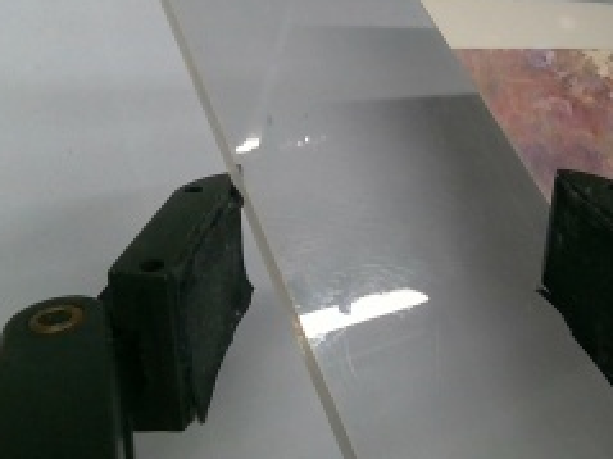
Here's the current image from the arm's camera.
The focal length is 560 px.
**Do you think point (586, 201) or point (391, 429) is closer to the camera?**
point (586, 201)

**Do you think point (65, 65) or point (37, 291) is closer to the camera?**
point (37, 291)

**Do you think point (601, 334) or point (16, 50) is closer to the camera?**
point (601, 334)

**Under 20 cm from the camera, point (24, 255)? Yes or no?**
yes

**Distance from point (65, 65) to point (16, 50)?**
around 1.0 cm

